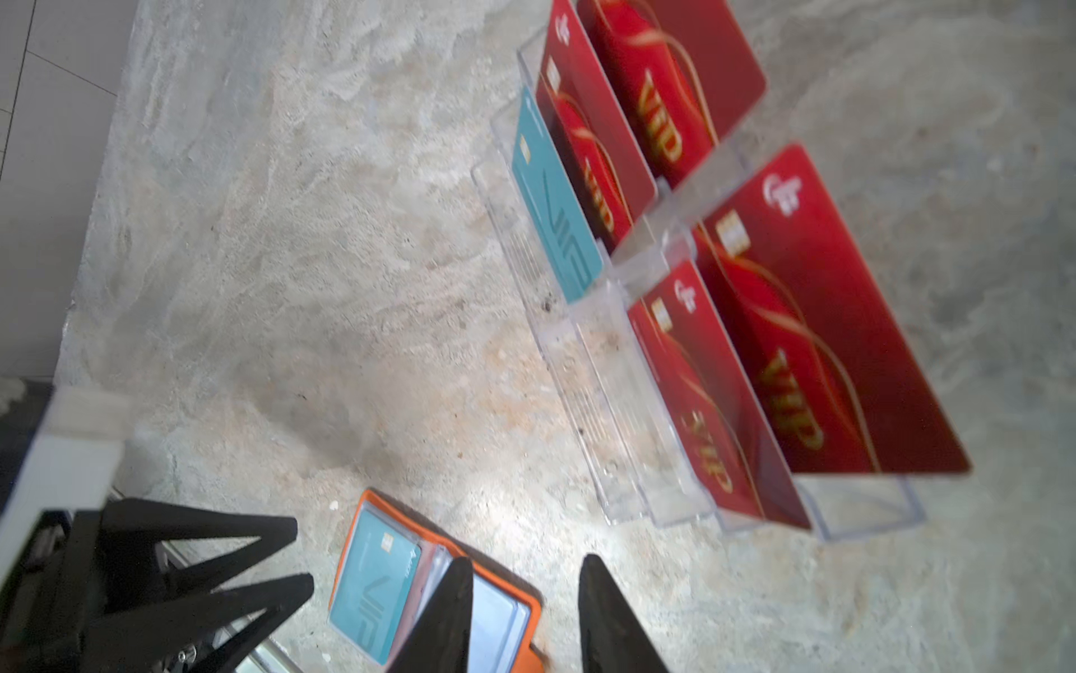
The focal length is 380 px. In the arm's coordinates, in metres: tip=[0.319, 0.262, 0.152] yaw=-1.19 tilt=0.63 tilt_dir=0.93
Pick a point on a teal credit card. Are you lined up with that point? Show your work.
Teal credit card: at (539, 174)
Going straight down, the gripper lands at: (597, 467)
Error right in the picture ≈ -0.017 m
Error up in the picture ≈ 0.140 m
Picture right, in the arm's axes = (cos(yaw), sin(yaw)) = (cos(-1.19), sin(-1.19)) = (0.372, -0.928)
Picture up, in the arm's axes = (-sin(yaw), cos(yaw)) = (0.928, 0.372)
Move = error right * picture right + error up * picture up = -0.017 * (0.372, -0.928) + 0.140 * (0.928, 0.372) = (0.124, 0.068) m
Goal = tip + move = (0.319, 0.262) + (0.124, 0.068) = (0.443, 0.330) m
Distance to move = sqrt(0.124^2 + 0.068^2) = 0.141 m
Lined up (within 0.02 m)? 0.141 >= 0.02, so no
